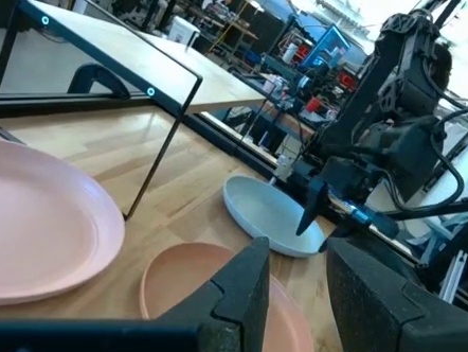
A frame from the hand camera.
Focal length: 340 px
The approach-axis offset between the TCP and the terracotta plate at pixel x=187, y=263 is 23.5 cm.
In the eye-in-hand camera, the up/down gap between the gripper's aim and the terracotta plate at pixel x=187, y=263 is 14.7 cm down.
The side of the gripper that the pink plate at pixel x=28, y=227 is on is the left.
